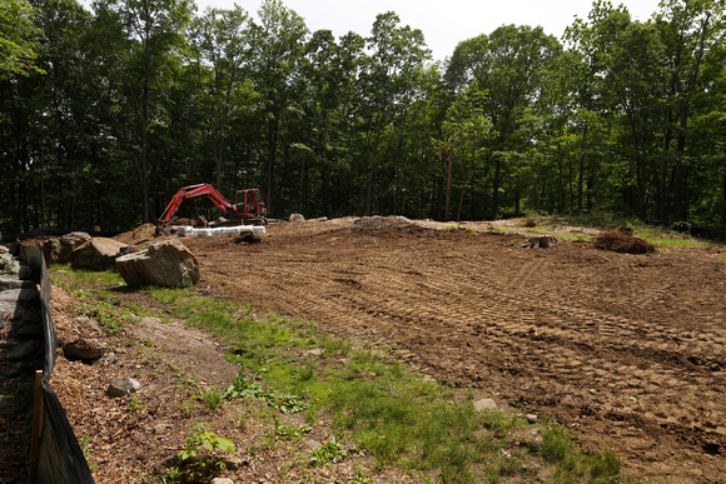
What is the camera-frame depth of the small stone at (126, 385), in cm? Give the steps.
Edges: (108, 394), (138, 382)
Physical size across the line of sight ≈ 36.6 cm
Size in the image = √((138 - 108)² + (394 - 382)²) = 32 px
Focal length ≈ 350 px
Distance = focal length × physical size / size in the image = 350 × 36.6 / 32 = 400.3 cm
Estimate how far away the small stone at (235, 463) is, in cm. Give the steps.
Edges: (223, 462), (248, 462)
Physical size across the line of sight ≈ 21.5 cm
Size in the image = 248 - 223 = 25 px
Distance = focal length × physical size / size in the image = 350 × 21.5 / 25 = 301.0 cm
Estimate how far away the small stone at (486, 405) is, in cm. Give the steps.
Edges: (473, 406), (496, 404)
Physical size across the line of sight ≈ 27.2 cm
Size in the image = √((496 - 473)² + (406 - 404)²) = 23 px
Distance = focal length × physical size / size in the image = 350 × 27.2 / 23 = 413.9 cm
